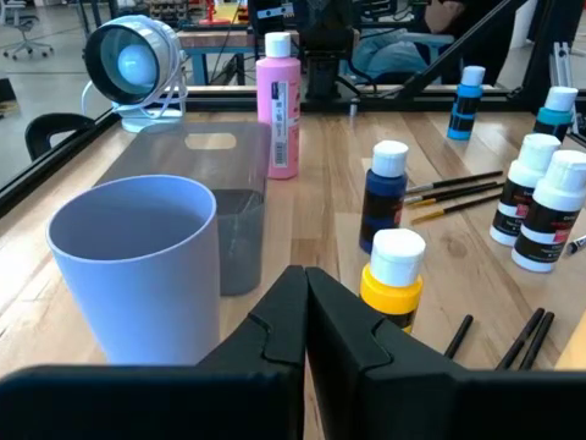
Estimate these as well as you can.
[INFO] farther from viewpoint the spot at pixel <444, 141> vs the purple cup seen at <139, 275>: the spot at pixel <444, 141>
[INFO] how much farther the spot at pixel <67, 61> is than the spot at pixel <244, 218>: 4719 mm
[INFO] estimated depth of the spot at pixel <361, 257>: 364 mm
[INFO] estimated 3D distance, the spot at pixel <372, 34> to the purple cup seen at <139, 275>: 2135 mm
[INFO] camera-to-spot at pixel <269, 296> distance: 84 mm
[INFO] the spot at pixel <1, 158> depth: 2830 mm
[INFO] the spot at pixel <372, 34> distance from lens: 2012 mm
